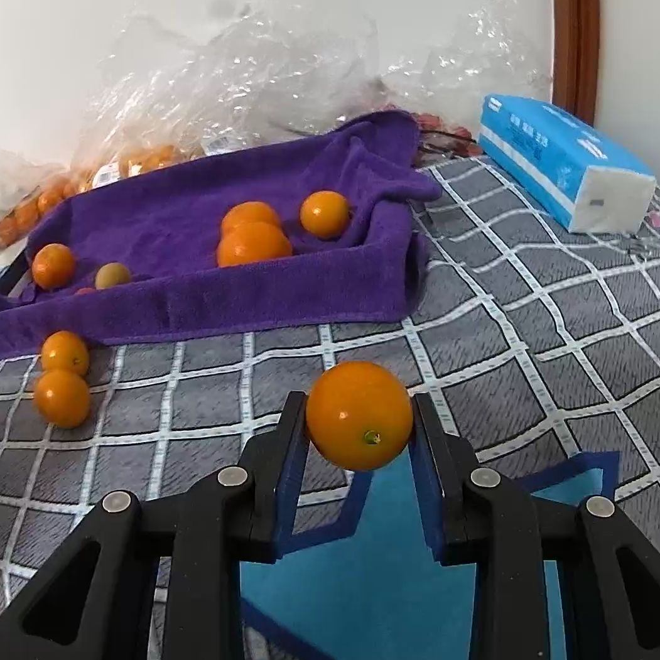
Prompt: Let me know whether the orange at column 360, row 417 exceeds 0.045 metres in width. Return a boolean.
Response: false

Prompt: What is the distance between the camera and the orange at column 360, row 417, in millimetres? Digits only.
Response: 98

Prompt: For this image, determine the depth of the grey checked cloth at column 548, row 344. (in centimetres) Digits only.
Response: 17.3

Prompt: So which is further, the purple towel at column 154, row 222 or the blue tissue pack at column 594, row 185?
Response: purple towel

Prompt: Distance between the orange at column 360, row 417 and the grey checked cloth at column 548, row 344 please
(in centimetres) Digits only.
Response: 11.9

